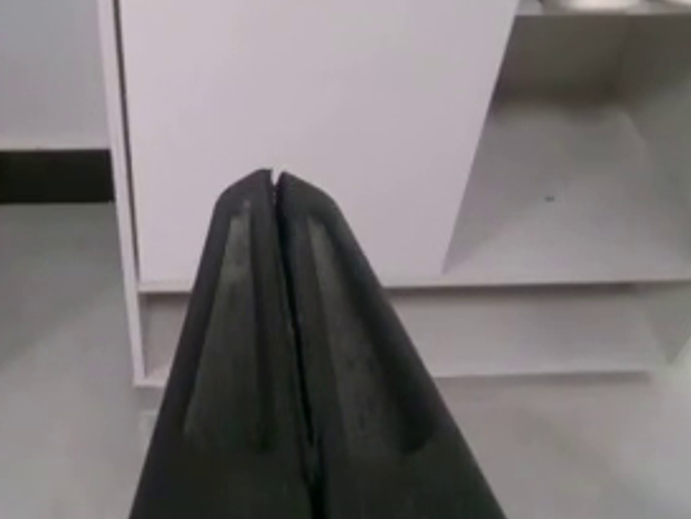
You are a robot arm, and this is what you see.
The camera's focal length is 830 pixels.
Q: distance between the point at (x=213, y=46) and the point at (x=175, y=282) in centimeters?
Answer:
That's roughly 24.8 cm.
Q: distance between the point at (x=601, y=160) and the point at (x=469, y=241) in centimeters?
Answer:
That's roughly 19.1 cm.
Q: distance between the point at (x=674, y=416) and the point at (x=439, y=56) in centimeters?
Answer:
That's roughly 49.4 cm.
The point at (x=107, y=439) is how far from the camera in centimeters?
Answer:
Estimated at 77.9 cm.
